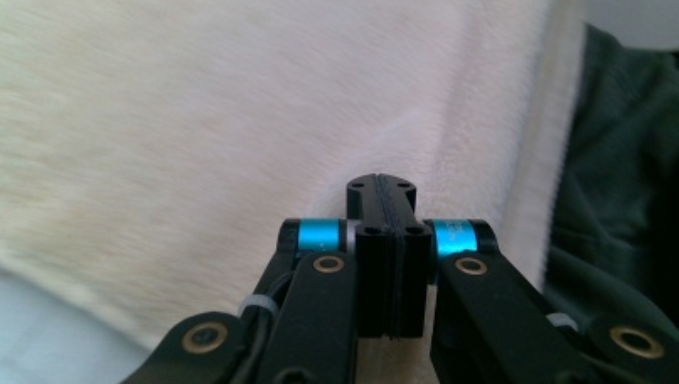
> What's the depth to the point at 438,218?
12 centimeters
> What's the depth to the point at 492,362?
5 centimeters
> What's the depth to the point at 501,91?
17 centimeters
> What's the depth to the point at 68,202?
13 centimeters
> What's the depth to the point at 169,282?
12 centimeters
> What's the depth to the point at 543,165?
15 centimeters
